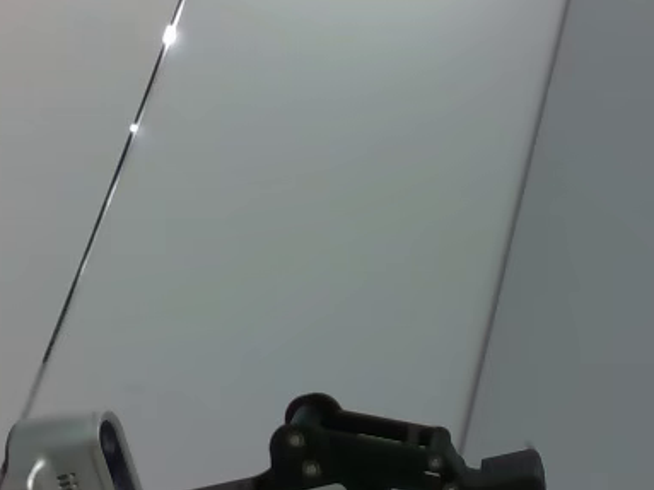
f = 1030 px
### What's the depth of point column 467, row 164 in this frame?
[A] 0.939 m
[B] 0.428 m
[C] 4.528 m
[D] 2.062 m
A

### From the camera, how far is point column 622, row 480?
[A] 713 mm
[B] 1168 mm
A

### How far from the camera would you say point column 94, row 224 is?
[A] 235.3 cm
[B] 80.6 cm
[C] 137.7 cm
B

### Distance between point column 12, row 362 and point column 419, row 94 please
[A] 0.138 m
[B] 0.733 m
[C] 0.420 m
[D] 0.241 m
C

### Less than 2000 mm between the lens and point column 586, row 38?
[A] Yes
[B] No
A

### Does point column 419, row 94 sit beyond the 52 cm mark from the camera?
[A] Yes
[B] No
A

